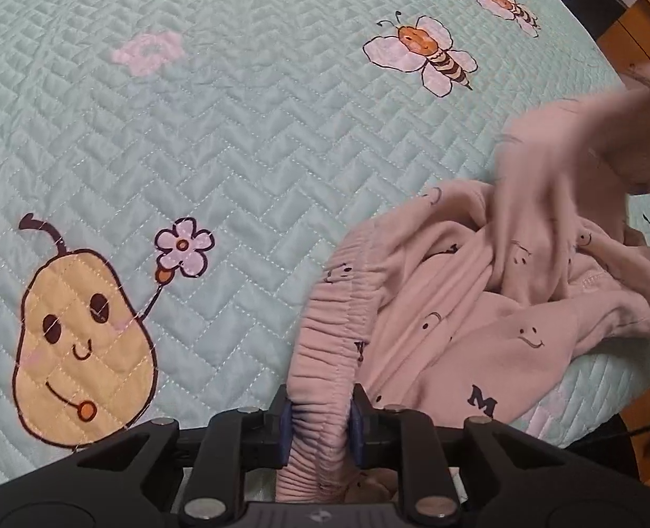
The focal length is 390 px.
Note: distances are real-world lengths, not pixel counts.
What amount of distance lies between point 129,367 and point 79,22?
276 millimetres

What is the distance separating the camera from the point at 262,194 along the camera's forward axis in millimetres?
205

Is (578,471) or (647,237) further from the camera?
(647,237)

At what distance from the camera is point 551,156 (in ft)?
0.69

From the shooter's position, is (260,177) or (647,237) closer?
(260,177)

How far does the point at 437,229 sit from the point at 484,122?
161mm

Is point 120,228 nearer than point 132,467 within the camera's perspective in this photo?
No

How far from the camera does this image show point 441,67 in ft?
1.02

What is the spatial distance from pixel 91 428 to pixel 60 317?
5.2 centimetres

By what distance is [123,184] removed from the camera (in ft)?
0.60

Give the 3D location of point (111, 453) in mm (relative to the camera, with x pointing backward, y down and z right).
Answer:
(-73, 43, -49)

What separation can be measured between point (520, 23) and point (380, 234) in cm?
52.8

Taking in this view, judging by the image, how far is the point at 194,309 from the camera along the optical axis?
0.17 m

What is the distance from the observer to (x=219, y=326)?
17.0 cm

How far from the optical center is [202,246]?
0.18m

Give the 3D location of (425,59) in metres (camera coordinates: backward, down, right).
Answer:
(-0.309, -0.184, 0.089)

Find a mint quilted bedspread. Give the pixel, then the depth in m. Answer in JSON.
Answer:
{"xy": [231, 163], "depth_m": 0.207}

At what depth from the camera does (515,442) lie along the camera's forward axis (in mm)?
77
